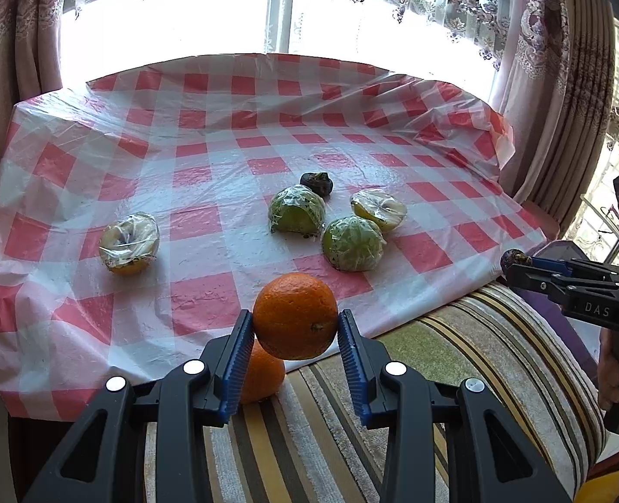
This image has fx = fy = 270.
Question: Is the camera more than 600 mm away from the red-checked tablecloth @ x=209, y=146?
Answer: no

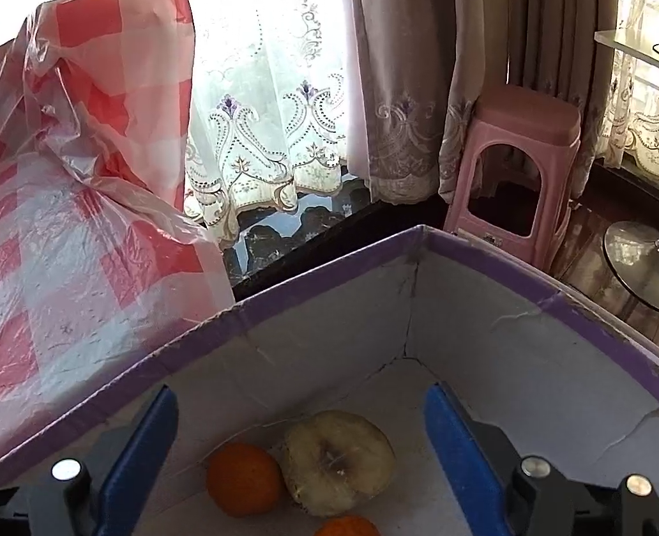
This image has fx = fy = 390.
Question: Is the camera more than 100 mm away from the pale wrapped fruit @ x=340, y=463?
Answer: yes

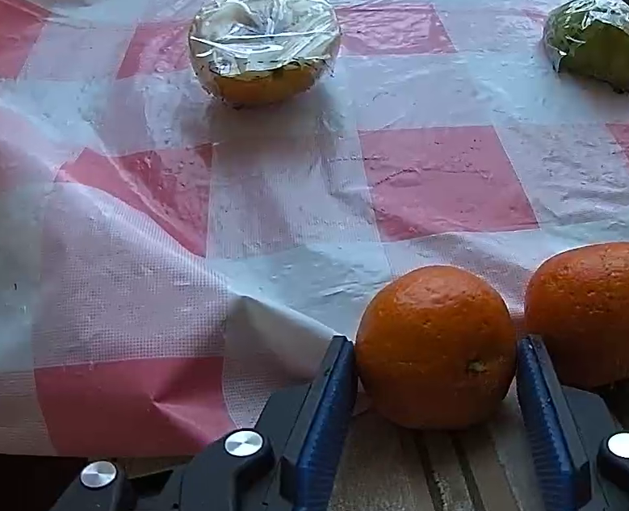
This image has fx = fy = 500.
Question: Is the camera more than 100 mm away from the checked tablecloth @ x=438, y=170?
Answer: yes

